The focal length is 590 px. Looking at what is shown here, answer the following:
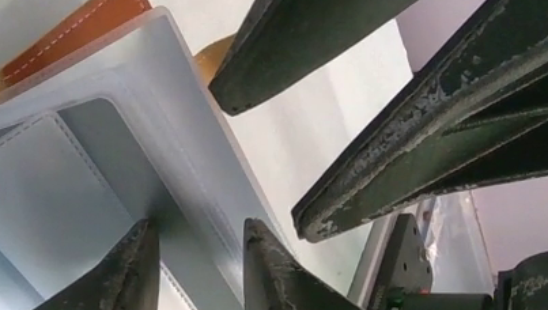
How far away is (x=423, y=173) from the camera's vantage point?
0.402 feet

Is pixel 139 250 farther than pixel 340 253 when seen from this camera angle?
No

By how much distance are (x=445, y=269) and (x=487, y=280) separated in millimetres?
184

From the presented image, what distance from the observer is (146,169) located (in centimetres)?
13.8

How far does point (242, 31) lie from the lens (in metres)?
0.131

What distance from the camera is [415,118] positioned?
0.106m

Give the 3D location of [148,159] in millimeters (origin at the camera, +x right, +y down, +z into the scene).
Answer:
(-30, 1, 136)

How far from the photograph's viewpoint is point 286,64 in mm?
141

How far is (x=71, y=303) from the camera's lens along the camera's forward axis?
8.7 cm

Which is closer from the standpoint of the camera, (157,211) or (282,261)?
(282,261)

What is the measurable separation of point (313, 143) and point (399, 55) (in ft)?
0.684

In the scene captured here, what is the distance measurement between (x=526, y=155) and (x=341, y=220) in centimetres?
4.3

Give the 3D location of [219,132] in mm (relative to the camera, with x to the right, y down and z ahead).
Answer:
(-14, -6, 150)

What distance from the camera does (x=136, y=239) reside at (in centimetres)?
12.2

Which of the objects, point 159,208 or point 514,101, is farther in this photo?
point 159,208

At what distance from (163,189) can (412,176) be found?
58mm

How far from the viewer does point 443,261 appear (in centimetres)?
54.2

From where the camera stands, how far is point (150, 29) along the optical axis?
13.1 centimetres

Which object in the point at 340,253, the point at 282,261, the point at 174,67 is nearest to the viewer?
the point at 282,261

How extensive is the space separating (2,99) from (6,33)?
32mm

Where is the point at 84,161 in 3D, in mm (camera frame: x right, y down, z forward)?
(-47, 2, 141)

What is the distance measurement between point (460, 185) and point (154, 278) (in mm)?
69

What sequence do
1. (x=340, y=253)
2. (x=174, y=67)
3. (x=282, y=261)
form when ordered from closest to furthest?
1. (x=282, y=261)
2. (x=174, y=67)
3. (x=340, y=253)
